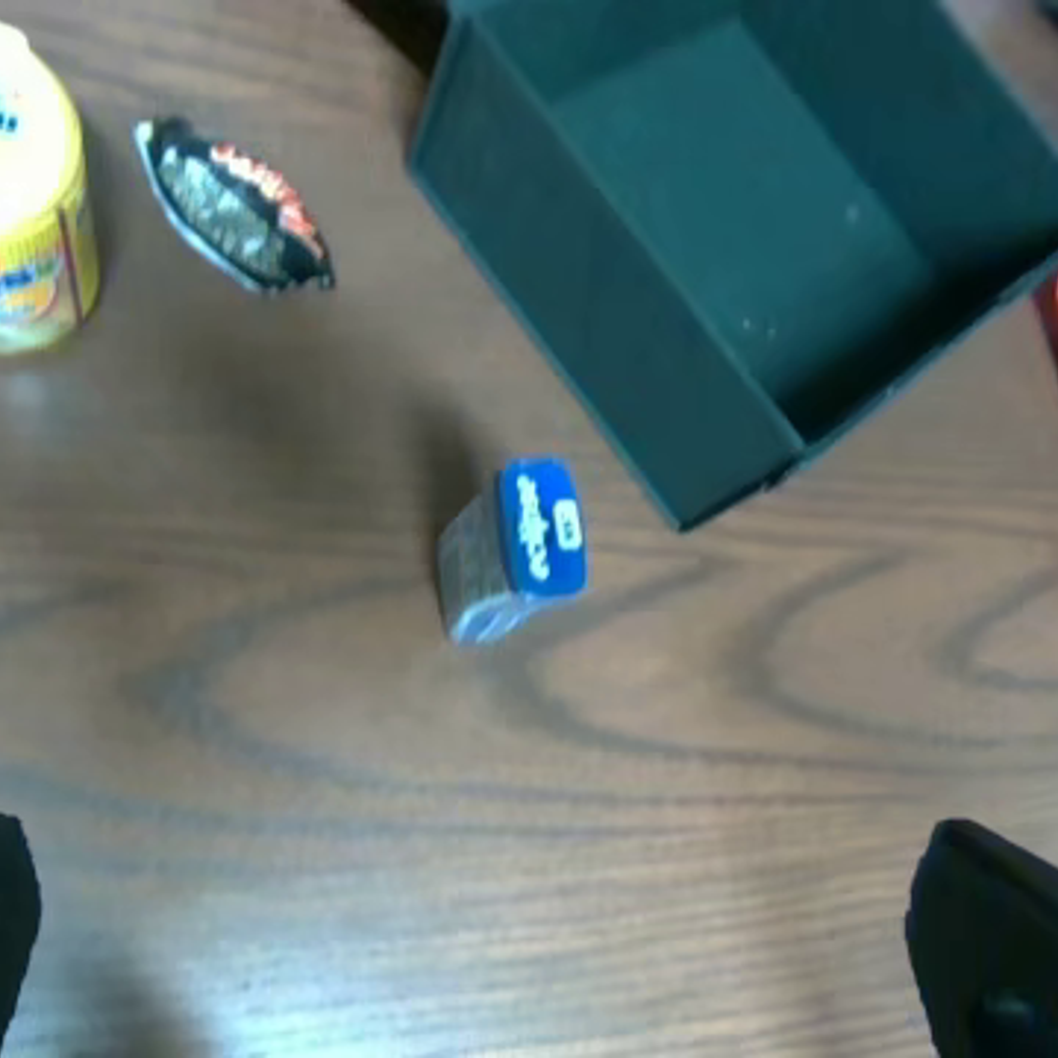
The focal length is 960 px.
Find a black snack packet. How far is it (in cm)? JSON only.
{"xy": [239, 218], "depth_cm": 33.2}
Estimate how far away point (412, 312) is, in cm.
35.6
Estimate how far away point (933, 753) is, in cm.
36.8
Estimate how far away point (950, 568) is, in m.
0.395
